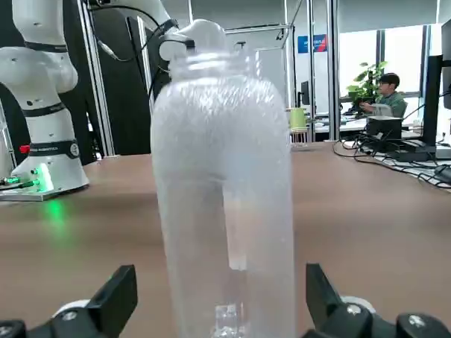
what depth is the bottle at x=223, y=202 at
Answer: approx. 16.4 cm
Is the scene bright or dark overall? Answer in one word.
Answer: Bright
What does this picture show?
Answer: A translucent plastic bottle stands on a brown table between two black gripper fingers, with white robot arms and a person at a desk in the background.
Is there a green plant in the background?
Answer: Yes, there is a leafy green plant near the seated person.
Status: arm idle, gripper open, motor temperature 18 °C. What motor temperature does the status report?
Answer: 18 °C
